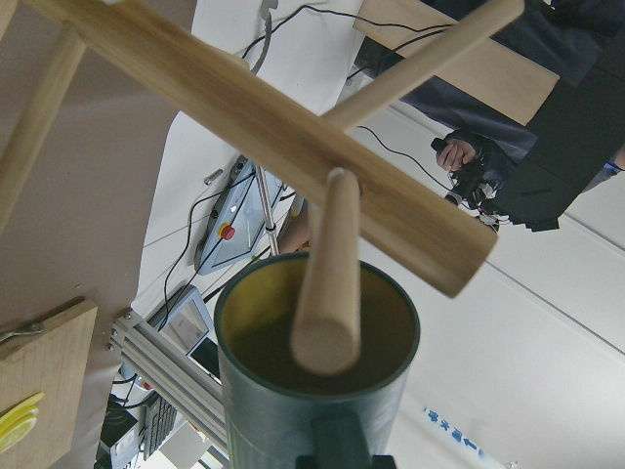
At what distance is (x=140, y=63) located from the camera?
15.5 centimetres

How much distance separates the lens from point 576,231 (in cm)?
216.9

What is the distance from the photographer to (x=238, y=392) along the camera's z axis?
0.141 m

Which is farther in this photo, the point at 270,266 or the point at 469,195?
the point at 469,195

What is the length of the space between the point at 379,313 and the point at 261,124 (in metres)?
0.088

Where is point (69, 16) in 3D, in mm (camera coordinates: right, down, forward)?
(-87, -79, 162)

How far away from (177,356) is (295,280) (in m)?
0.443

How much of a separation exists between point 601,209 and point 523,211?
1500 mm

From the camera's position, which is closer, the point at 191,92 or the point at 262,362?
the point at 191,92

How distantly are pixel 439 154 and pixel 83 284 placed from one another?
0.962 metres

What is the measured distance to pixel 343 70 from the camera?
1.049m

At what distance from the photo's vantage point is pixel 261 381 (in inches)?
5.21

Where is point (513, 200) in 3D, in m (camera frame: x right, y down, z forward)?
(0.403, -0.073, 0.914)

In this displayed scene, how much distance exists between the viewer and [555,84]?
32.17 inches

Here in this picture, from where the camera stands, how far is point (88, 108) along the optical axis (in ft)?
1.173

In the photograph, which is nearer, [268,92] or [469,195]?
[268,92]

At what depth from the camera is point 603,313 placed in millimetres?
2215

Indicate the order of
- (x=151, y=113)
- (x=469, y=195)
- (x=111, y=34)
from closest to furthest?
(x=111, y=34) < (x=151, y=113) < (x=469, y=195)

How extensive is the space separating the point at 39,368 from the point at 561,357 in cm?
250.3

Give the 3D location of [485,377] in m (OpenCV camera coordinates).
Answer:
(0.981, 0.797, 2.577)

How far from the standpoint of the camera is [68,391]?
0.574 metres

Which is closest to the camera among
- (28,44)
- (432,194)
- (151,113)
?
(432,194)

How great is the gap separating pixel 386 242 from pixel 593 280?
246.5 cm
